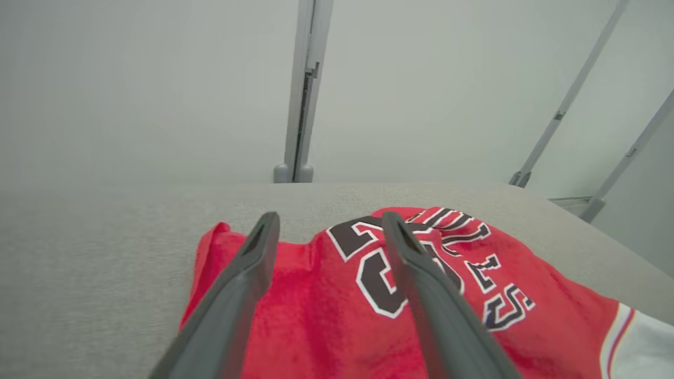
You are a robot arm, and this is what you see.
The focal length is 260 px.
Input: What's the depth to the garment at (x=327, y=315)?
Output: It's 0.165m away.
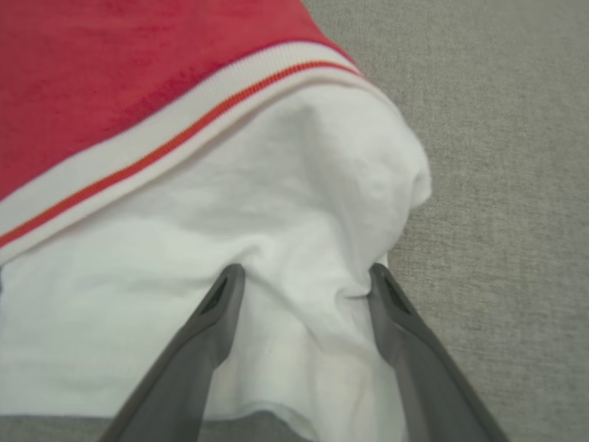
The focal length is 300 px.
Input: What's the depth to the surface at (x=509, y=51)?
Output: It's 0.154m away.
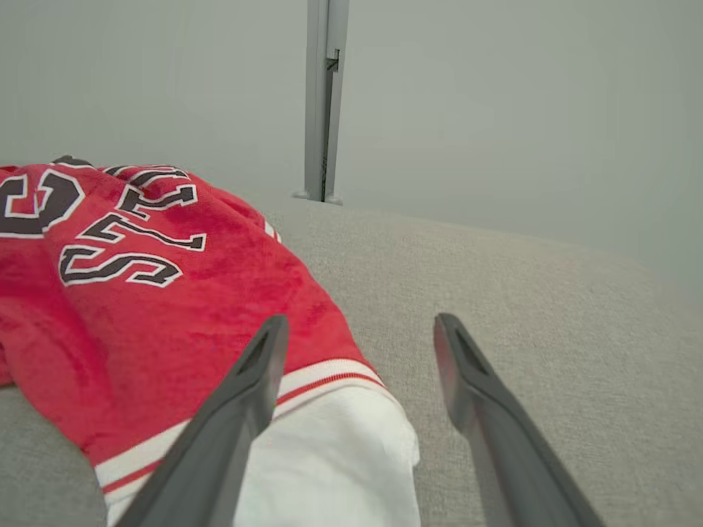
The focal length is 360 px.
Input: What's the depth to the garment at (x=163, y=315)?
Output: It's 0.179m away.
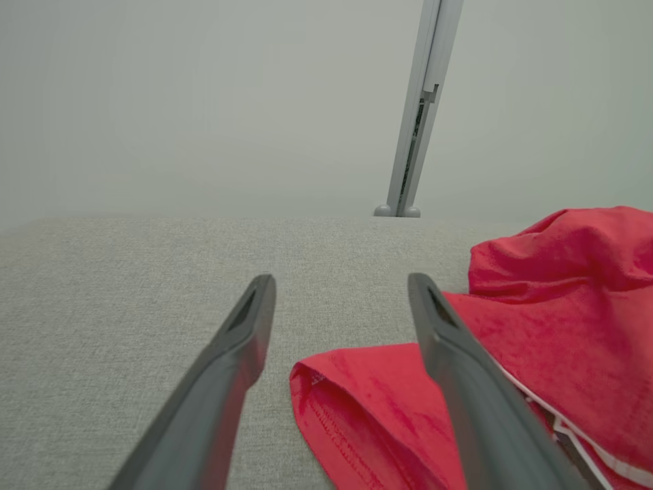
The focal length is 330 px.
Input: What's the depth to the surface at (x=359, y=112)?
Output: It's 0.655m away.
